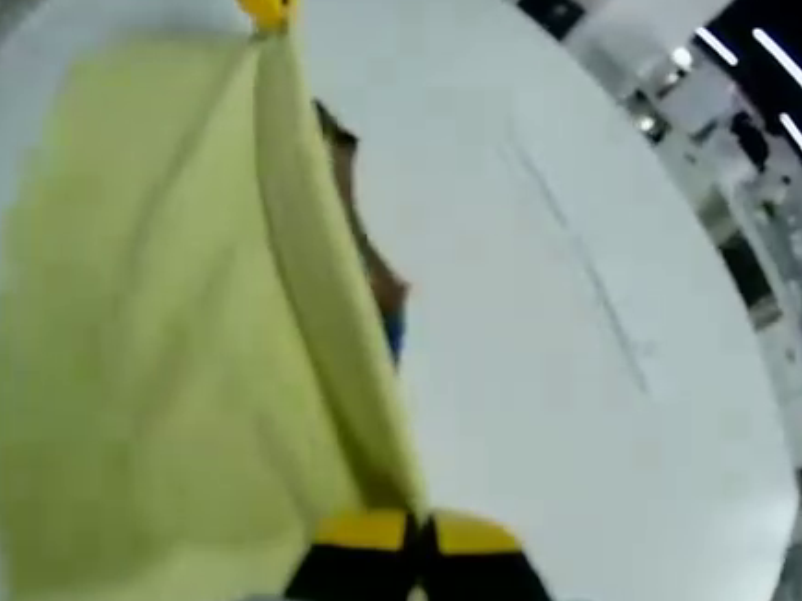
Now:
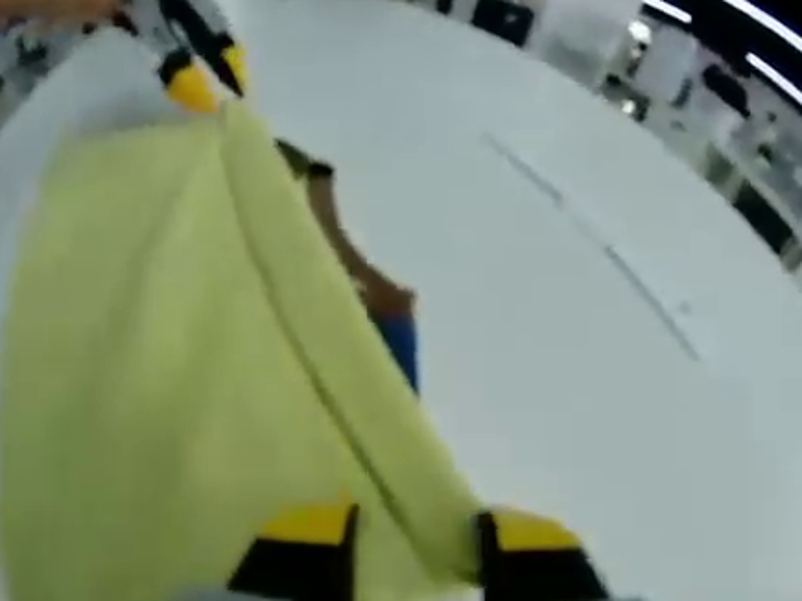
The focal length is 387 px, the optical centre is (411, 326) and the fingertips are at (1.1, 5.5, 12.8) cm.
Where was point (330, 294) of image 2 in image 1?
[340, 265]
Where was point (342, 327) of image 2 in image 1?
[346, 303]
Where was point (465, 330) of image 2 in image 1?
[449, 330]
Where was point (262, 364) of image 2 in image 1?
[266, 328]
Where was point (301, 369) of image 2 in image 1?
[300, 341]
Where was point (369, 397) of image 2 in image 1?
[360, 383]
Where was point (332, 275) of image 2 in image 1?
[344, 247]
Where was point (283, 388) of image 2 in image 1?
[280, 357]
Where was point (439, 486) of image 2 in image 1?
[407, 481]
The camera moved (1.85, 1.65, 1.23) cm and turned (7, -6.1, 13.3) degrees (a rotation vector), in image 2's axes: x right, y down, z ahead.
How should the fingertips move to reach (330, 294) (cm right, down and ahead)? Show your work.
Match in image 1: (340, 265)
Lens distortion: small
Without the rotation = (340, 265) rotated by (-7, 6.1, -13.3) degrees = (376, 326)
Disparity in x = 376 - 330 = 46 px
Pixels from centre = 376 - 411 = -35 px
Depth = (focal length * move right - pixels from centre * move ahead) / disparity = (387 * 1.85 - (-35) * 1.23) / 46 = (715.95 - (-43.05)) / 46 = 759 / 46 = 16.5 cm
Right of the camera = (x - centre x) * depth / focal length = (330 - 411) * 16.5 / 387 = -3.5 cm
Down from the camera = (y - centre y) * depth / focal length = (294 - 326) * 16.5 / 387 = -1.4 cm
From the fingertips = (right, down, depth) - fingertips = (-3.5, -1.4, 16.5) - (1.1, 5.5, 12.8) = (-4.6, -6.9, 3.7) cm
Would closing now pinch that exact spot? no
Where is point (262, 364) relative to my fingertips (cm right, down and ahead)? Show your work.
Match in image 1: (266, 328)
Lens distortion: small
Without the rotation = (266, 328) rotated by (-7, 6.1, -13.3) degrees = (319, 402)
Disparity in x = 319 - 262 = 57 px
Pixels from centre = 319 - 411 = -92 px
Depth = (focal length * move right - pixels from centre * move ahead) / disparity = (387 * 1.85 - (-92) * 1.23) / 57 = (715.95 - (-113.16)) / 57 = 829.11 / 57 = 14.5 cm
Right of the camera ~ -5.9 cm
Down from the camera ~ 1.5 cm
From the fingertips = (right, down, depth) - fingertips = (-5.9, 1.5, 14.5) - (1.1, 5.5, 12.8) = (-7.0, -4.0, 1.7) cm
Would closing now pinch that exact spot? no
